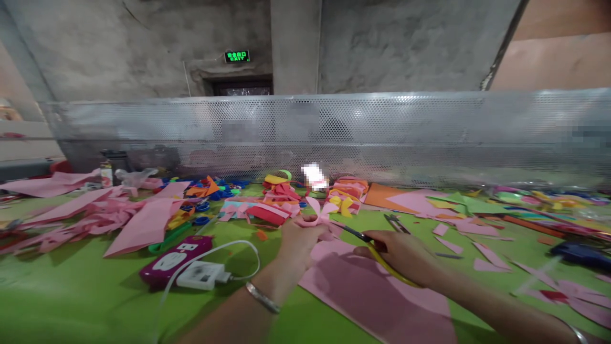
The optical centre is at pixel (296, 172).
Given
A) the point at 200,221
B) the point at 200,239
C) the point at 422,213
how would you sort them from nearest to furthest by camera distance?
the point at 200,239
the point at 200,221
the point at 422,213

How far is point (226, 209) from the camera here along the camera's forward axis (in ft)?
1.50

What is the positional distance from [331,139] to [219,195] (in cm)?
91.8

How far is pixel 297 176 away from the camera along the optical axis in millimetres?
756

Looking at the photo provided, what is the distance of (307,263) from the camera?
0.21m

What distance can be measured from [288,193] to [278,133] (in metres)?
0.96

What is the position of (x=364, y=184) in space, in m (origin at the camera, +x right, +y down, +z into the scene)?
(0.275, 0.067, 0.610)

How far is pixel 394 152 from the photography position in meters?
1.26

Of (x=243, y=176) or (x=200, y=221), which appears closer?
(x=200, y=221)

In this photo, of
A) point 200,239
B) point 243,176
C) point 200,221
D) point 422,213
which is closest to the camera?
point 200,239

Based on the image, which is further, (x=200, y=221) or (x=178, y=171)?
(x=178, y=171)

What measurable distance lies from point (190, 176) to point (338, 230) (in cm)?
86.9

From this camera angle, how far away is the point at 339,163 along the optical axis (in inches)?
41.72

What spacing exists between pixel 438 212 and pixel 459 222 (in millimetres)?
61

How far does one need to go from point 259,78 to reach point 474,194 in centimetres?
259.9

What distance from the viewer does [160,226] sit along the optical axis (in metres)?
0.33

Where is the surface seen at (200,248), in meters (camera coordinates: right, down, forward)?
(-0.186, 0.196, 0.290)

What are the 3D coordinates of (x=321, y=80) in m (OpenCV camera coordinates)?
(0.321, -1.608, 1.970)

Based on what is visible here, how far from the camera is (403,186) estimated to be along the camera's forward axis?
738 mm

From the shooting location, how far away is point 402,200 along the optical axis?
1.873 feet

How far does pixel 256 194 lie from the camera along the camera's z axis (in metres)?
0.63

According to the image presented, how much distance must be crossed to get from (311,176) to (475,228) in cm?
51.1
